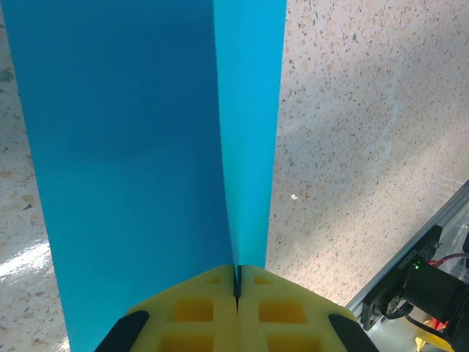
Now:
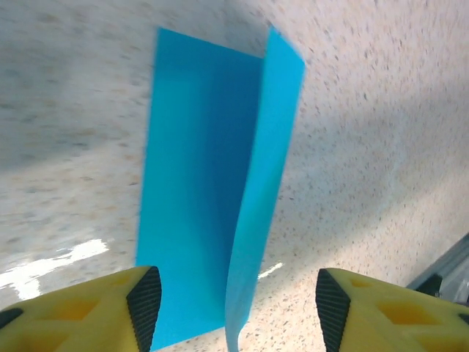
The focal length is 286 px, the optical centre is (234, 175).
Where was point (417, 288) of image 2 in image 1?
[416, 242]
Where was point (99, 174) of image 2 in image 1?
out of view
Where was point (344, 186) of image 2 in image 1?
[333, 155]
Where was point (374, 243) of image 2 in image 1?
[371, 210]
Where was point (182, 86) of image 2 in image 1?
[72, 54]
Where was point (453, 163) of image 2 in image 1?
[460, 106]
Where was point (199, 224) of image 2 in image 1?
[146, 237]
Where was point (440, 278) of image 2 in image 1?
[441, 227]
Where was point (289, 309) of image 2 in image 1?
hidden
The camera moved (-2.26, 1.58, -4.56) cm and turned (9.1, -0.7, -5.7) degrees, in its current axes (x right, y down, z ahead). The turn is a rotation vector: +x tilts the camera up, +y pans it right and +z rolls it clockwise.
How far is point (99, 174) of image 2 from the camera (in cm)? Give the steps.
Match in image 1: out of view, so can't triangulate
Estimated depth ~ 13.5 cm
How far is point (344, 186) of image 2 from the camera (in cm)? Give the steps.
Match in image 1: (333, 155)
Lens distortion: small
With the camera's turn undone = (333, 155) rotated by (-9.1, 0.7, 5.7) degrees = (337, 211)
Shift in y = 211 - 186 = 25 px
Pixels from centre = 211 - 175 = 36 px
Depth = (focal length * move down - pixels from centre * move ahead) / shift = (286 * 1.58 - 36 * (-4.56)) / 25 = (451.88 - (-164.16)) / 25 = 616.04 / 25 = 24.6 cm
